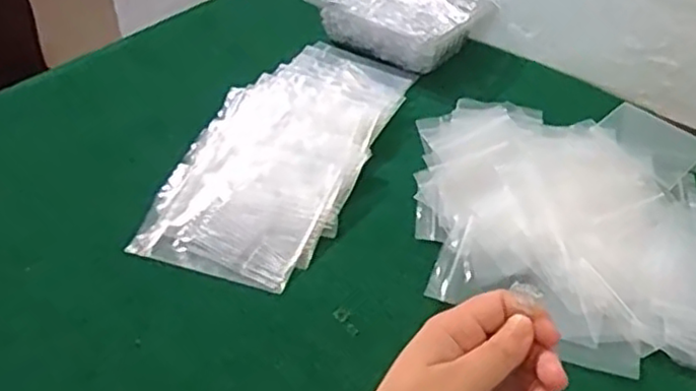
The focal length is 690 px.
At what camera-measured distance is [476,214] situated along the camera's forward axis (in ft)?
1.72

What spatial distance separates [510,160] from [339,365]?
21.5cm

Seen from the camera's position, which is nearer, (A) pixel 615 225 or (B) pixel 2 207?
(A) pixel 615 225

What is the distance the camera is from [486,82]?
67.9 centimetres

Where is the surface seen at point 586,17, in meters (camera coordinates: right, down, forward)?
(0.238, -0.177, 0.656)

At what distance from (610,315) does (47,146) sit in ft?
1.53

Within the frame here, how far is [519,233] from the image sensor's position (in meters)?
0.51

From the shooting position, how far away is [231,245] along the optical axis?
514mm

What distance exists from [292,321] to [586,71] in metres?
0.41

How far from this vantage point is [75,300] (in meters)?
0.50

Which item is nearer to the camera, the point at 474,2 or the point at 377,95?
the point at 377,95

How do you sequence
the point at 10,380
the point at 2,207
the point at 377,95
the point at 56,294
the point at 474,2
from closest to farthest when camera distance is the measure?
1. the point at 10,380
2. the point at 56,294
3. the point at 2,207
4. the point at 377,95
5. the point at 474,2

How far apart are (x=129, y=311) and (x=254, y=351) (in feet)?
0.30

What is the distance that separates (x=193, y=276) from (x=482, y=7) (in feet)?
1.33

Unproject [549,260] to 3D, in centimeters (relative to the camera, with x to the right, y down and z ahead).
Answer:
(14.8, 4.8, 49.7)

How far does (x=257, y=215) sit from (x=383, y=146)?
0.13 meters

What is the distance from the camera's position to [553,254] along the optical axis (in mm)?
499

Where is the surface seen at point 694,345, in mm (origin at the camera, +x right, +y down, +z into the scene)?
(227, 99, 435)

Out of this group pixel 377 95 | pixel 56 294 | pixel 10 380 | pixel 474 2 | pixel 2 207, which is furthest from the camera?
pixel 474 2

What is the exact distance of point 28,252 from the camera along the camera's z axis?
1.739 feet

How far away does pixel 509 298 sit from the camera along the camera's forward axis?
35.5 cm

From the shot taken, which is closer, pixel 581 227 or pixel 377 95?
pixel 581 227

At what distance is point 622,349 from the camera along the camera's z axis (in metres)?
0.44
